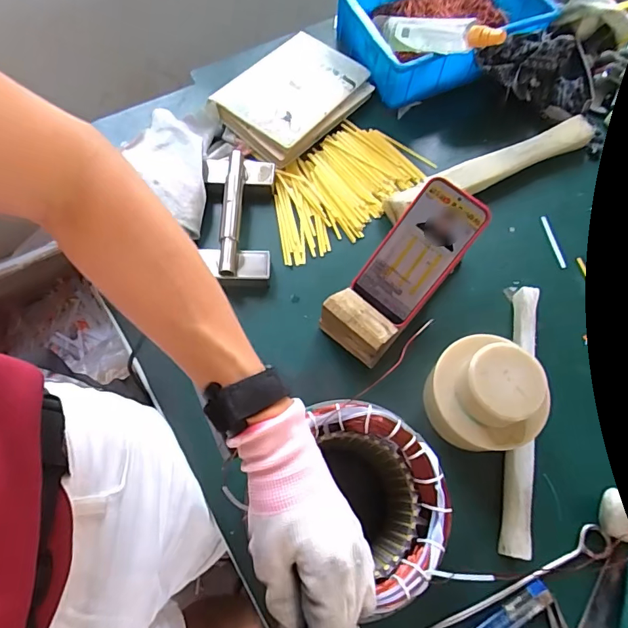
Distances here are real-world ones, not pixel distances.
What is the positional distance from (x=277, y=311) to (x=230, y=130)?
0.277 m

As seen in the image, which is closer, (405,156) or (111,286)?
(111,286)

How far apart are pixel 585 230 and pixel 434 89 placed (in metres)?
0.299

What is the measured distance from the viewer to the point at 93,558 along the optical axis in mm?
311

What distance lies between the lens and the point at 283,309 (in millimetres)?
569

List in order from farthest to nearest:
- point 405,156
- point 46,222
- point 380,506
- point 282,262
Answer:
point 405,156
point 282,262
point 380,506
point 46,222

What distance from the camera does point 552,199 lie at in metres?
0.637

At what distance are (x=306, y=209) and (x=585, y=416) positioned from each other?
436mm

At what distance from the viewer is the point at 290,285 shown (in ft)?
1.893

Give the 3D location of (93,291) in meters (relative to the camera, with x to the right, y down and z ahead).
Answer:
(-0.555, -0.058, 1.147)

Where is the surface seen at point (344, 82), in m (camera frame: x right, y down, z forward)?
(0.046, -0.342, 0.674)

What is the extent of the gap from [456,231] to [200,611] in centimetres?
75.1

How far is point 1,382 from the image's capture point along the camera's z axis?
0.944 feet

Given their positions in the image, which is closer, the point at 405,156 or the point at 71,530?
the point at 71,530

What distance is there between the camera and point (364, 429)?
0.352 meters

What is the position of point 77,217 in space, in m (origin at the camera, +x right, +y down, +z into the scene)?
(-0.135, -0.055, 0.260)

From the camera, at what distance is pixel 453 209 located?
0.502 m

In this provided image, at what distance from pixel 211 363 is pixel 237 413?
0.120ft

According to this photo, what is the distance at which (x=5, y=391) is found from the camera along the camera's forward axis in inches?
11.22

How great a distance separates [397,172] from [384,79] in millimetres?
152

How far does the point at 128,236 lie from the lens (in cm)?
26.5

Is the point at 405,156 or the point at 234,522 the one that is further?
the point at 405,156

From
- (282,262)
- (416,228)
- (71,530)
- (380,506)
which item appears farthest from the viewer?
(282,262)
